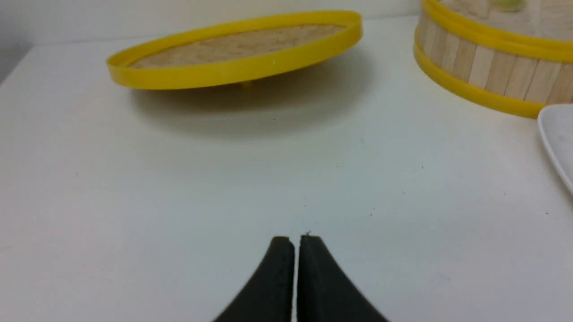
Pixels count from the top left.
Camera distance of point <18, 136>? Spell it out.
thirty-nine centimetres
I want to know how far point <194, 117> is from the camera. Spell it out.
forty centimetres
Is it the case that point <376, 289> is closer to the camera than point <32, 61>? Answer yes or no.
yes
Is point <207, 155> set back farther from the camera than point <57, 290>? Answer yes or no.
yes
